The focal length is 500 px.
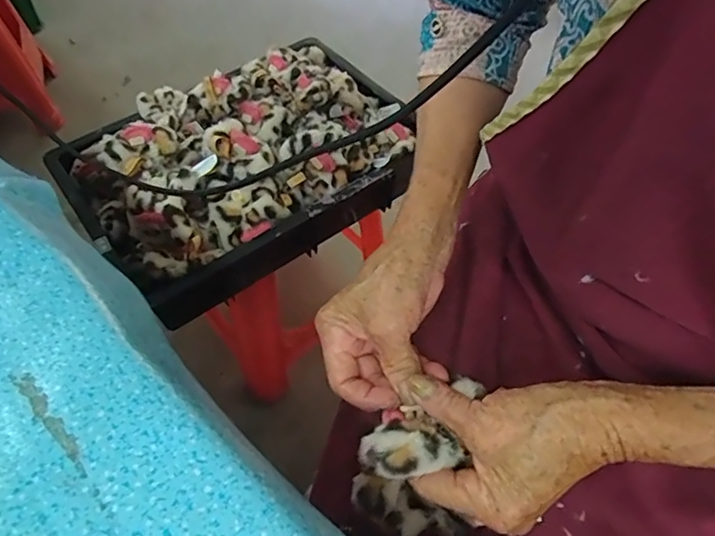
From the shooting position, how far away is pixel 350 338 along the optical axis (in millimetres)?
336

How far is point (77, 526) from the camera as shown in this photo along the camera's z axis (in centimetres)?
16.8

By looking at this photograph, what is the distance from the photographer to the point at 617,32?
8.43 inches

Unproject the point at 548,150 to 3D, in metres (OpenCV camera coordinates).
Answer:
(0.101, -0.063, 0.282)

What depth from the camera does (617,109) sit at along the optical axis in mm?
231

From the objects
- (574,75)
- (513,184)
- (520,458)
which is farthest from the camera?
(513,184)

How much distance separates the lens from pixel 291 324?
878 millimetres

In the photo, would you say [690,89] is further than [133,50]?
No

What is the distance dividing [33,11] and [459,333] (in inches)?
75.43

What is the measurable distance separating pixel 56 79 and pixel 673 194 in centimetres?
179.6

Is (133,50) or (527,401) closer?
(527,401)

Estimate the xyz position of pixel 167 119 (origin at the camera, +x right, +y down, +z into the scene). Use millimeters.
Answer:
(-239, -184, 614)

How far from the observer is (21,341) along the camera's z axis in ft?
0.694

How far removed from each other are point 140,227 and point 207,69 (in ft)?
4.861

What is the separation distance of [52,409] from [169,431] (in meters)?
0.049

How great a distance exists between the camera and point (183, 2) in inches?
75.88

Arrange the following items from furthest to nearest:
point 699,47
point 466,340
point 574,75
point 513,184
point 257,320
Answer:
point 257,320 → point 466,340 → point 513,184 → point 574,75 → point 699,47

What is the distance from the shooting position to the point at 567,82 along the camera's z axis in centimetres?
24.8

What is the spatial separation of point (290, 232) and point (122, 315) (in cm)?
35.9

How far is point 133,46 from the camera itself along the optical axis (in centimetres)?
175.8

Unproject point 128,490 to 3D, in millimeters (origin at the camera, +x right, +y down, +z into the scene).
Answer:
(-85, 82, 177)

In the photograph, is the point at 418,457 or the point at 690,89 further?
the point at 418,457

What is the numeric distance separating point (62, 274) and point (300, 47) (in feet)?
2.056
